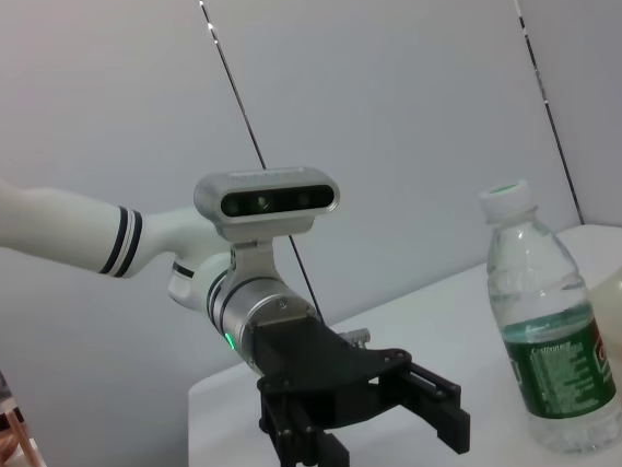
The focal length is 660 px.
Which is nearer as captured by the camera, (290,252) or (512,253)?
(512,253)

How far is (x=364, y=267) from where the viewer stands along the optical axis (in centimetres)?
91.0

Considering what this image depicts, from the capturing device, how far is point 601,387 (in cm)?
41.3

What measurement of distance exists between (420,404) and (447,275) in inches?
22.58

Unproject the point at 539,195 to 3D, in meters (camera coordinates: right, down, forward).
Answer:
(0.325, -0.054, 0.941)

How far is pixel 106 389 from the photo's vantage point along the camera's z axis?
86.0cm

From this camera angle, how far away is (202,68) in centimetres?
84.9

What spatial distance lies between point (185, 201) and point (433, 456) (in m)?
0.50

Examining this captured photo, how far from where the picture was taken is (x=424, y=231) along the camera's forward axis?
36.20 inches

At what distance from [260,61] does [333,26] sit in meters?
0.11

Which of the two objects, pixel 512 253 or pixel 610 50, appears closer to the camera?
pixel 512 253

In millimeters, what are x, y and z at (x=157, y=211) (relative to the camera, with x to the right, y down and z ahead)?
(-196, -28, 855)

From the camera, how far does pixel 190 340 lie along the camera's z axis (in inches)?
34.34

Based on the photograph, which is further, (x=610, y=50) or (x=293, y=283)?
(x=293, y=283)

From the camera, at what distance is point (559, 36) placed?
84.7cm

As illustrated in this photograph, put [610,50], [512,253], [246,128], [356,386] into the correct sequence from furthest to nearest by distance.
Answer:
[246,128] → [610,50] → [512,253] → [356,386]

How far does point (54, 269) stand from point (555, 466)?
0.63 m

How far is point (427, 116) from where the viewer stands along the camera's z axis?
35.61 inches

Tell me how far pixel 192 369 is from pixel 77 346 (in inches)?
5.81

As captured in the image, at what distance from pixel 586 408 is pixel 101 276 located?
61.3cm

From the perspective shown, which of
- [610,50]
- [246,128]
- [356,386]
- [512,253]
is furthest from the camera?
[246,128]

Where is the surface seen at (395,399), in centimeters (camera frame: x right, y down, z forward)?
(4.9, 9.7, 38.6)

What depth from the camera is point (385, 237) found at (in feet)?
2.99
